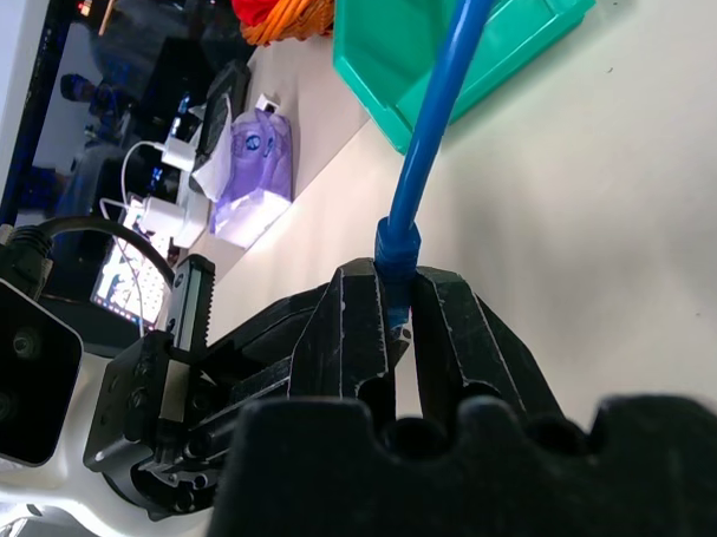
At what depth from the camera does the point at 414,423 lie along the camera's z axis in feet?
0.201

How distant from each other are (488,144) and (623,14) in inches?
3.03

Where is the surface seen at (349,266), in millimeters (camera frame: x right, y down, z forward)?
(-2, -1, 109)

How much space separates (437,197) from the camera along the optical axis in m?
0.261

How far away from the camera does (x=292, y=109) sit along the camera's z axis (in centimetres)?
50.3

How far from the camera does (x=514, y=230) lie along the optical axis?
0.212 metres

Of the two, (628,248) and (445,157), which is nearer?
(628,248)

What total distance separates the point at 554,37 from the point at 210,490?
22.2 centimetres

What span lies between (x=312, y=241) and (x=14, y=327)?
25.8 cm

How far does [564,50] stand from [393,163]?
4.77 inches

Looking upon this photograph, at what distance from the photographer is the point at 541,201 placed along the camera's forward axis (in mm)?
204

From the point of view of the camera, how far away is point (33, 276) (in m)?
0.151

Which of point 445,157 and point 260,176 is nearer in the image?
point 445,157

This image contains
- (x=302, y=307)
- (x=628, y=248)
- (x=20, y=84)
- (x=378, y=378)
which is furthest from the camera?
(x=20, y=84)

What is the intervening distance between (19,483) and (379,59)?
0.823ft

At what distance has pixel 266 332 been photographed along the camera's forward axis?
0.140 meters

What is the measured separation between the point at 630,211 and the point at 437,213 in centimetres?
10.5

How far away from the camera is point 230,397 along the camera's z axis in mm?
147

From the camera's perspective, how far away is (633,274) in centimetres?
16.4

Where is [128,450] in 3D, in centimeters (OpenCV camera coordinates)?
(-6.1, 4.9, 12.4)

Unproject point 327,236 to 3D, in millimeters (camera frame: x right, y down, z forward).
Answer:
(-23, -24, 356)

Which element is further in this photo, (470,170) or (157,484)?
(470,170)

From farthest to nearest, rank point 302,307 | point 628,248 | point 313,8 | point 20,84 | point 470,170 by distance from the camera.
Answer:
1. point 20,84
2. point 313,8
3. point 470,170
4. point 628,248
5. point 302,307
